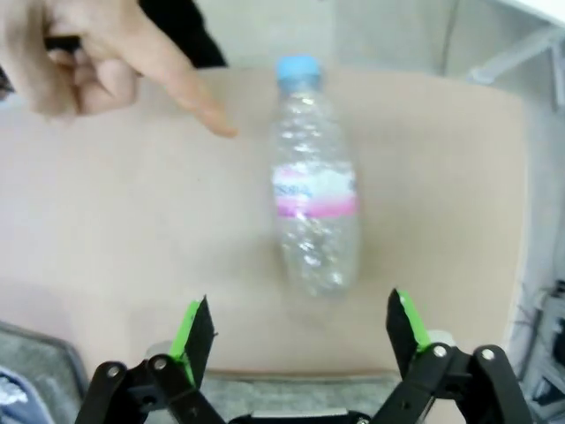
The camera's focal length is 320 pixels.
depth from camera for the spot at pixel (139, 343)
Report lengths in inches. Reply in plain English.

From the lens, the spot at pixel (139, 343) is about 11.1 in away.

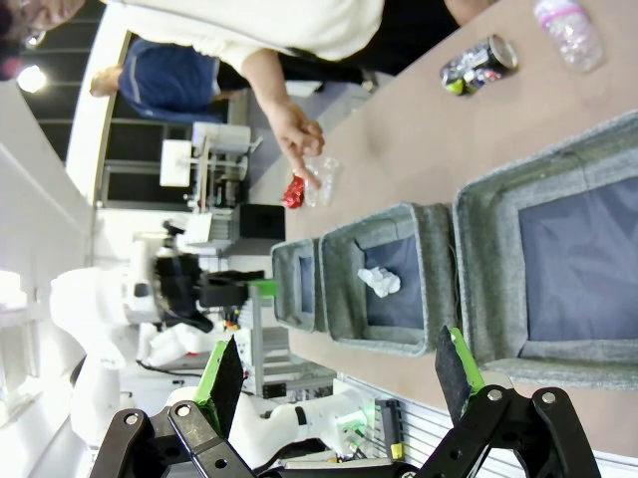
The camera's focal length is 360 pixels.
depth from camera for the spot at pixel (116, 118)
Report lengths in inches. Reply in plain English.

From the lens, the spot at pixel (116, 118) is about 218.0 in away.

